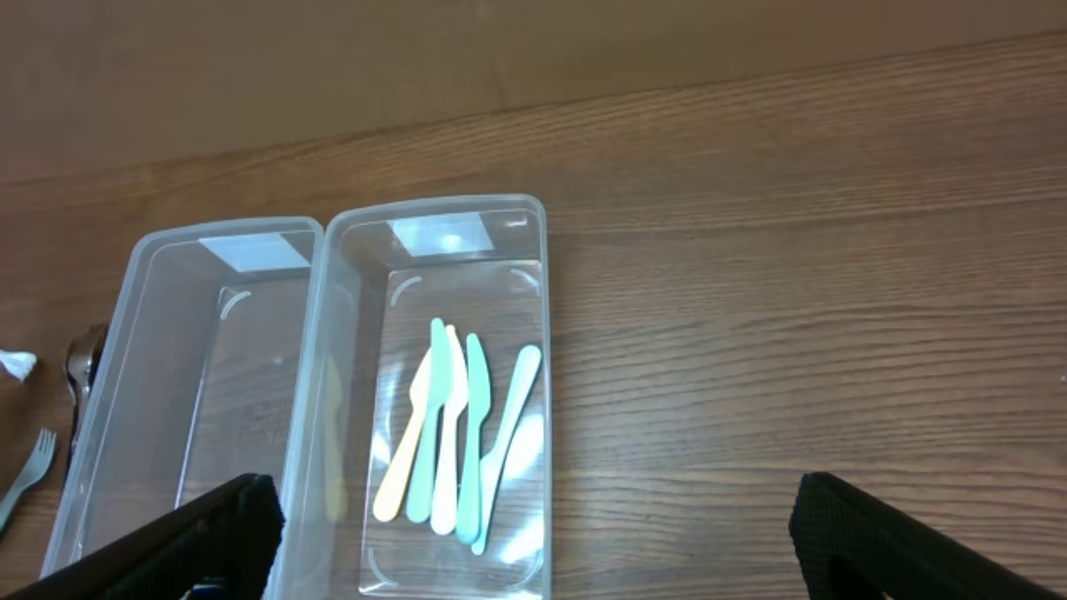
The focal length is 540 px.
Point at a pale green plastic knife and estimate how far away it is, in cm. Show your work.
Position in the image: (420, 490)
Edges: (418, 523), (445, 333)
Apparent size = sqrt((445 - 418)^2 + (523 - 333)^2) = 192 px
Real size: about 16.3 cm
Distance = focal length * real size / apparent size = 540 * 16.3 / 192 = 45.8 cm
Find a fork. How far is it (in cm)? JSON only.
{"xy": [39, 464], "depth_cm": 53.3}
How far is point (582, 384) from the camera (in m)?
0.467
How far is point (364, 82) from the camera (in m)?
0.545
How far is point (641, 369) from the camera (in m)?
0.463
